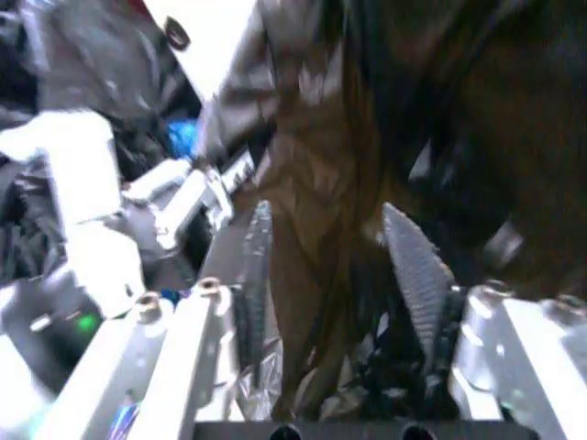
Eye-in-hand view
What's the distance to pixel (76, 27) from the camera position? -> around 52.3 cm
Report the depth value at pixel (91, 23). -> around 53.7 cm
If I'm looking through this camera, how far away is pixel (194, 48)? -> around 63.9 cm
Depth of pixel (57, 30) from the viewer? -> around 50.1 cm
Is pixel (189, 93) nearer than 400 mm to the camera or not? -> no
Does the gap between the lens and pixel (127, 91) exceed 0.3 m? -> yes
